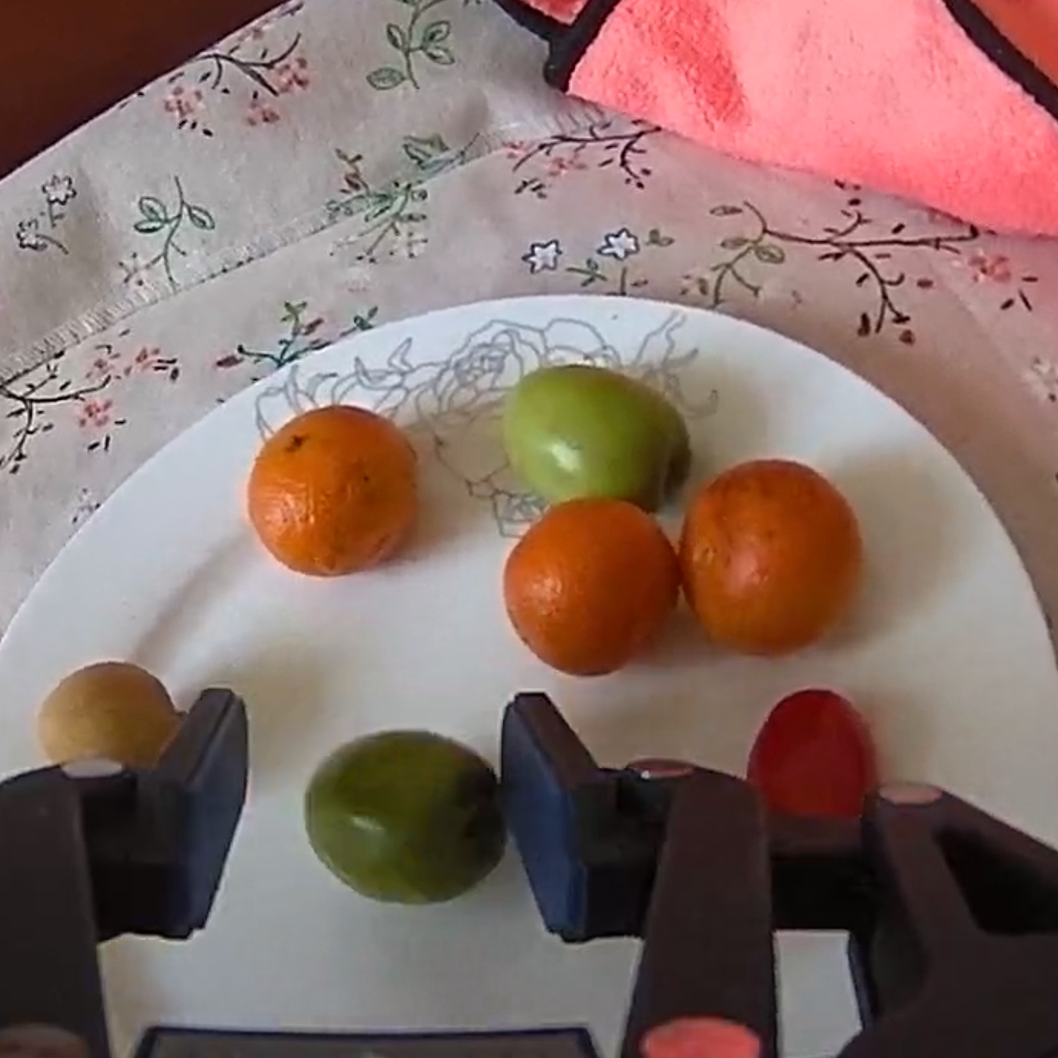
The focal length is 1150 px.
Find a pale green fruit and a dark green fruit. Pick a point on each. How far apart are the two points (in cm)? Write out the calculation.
Pale green fruit: pixel (591, 434), depth ≈ 19.7 cm
Dark green fruit: pixel (404, 816), depth ≈ 15.6 cm
Gap across the image ≈ 6.4 cm
Depth gap = 19.7 − 15.6 = 4.1 cm
Total distance = √(gap across the image² + depth gap²) = √(6.4² + 4.1²) = 7.6 cm
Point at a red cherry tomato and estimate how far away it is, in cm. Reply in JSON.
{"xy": [805, 750], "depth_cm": 15.2}
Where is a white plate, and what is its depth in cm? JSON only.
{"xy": [914, 476], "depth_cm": 18.1}
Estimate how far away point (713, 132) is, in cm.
27.1
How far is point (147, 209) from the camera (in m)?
0.32
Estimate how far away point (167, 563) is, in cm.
24.2
